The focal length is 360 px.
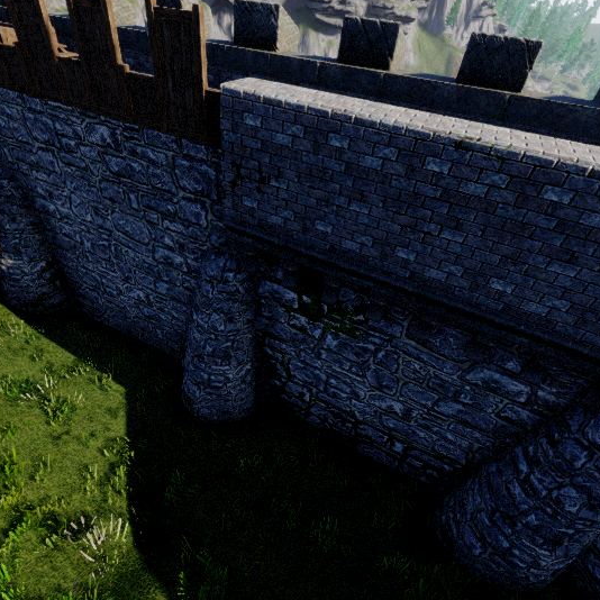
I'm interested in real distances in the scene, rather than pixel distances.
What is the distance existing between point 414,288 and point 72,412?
9.96 metres

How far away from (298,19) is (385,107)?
292ft

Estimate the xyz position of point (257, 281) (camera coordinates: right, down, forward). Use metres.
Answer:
(-1.06, -0.46, 8.79)

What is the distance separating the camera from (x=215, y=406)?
399 inches

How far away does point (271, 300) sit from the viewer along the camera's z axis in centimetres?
895

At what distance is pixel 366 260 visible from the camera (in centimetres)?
655

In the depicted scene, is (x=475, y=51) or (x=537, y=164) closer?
(x=537, y=164)

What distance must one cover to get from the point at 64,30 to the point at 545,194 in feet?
47.8

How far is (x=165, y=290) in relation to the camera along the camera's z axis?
10.7 metres

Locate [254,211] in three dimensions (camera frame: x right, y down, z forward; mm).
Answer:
(-915, -1743, 7028)

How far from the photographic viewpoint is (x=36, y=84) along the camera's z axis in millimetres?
8162

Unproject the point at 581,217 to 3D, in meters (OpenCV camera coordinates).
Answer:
(3.61, -1.07, 4.81)

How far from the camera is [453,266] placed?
5918 millimetres

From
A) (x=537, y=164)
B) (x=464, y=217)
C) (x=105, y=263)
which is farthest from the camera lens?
(x=105, y=263)

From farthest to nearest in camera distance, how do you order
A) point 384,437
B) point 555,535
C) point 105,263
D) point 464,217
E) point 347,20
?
point 105,263 > point 384,437 > point 347,20 > point 555,535 > point 464,217

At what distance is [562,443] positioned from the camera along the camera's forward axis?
682cm

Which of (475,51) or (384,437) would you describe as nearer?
(475,51)

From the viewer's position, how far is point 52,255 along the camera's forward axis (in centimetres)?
1245

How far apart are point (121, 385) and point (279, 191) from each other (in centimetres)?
849

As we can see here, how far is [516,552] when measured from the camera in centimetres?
749

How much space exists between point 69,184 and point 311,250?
7.78 m

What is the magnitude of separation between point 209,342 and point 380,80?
24.8ft

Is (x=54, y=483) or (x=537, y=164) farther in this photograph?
(x=54, y=483)
